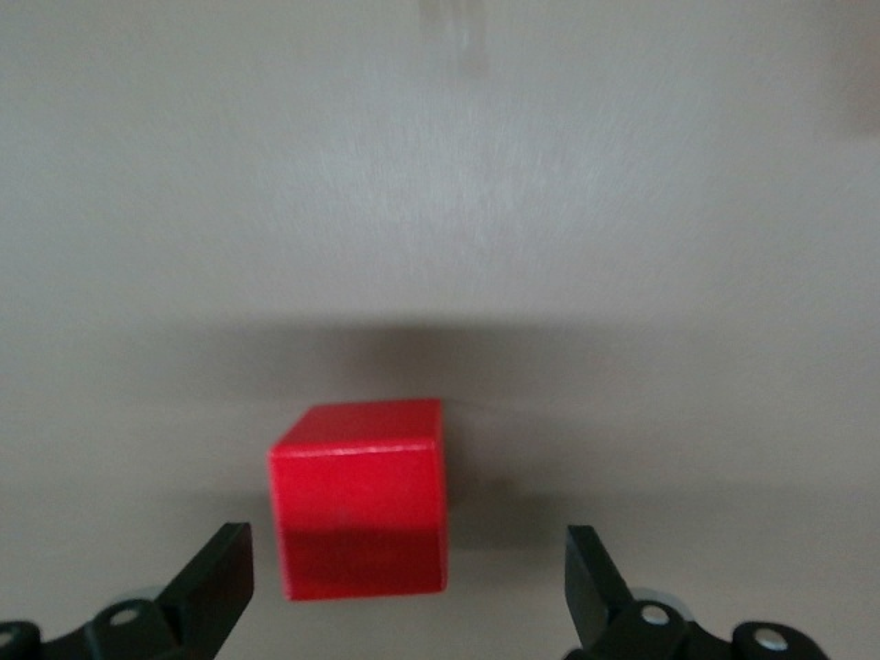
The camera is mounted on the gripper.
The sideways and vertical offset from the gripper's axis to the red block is 14 millimeters left and 27 millimeters up.
